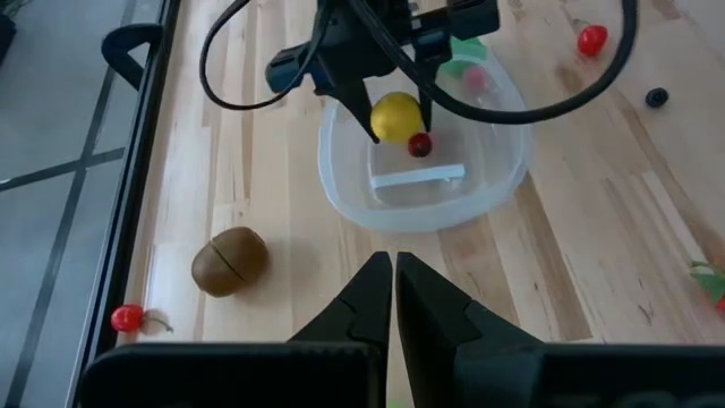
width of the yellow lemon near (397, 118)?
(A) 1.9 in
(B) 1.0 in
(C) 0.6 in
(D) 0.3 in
A
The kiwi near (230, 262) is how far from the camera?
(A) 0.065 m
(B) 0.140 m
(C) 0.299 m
C
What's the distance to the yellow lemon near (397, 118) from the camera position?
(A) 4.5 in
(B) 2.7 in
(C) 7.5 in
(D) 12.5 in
D
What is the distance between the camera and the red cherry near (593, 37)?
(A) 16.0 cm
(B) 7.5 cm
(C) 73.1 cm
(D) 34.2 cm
D
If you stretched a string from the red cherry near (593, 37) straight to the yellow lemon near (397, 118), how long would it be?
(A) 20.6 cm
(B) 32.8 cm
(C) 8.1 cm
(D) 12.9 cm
A
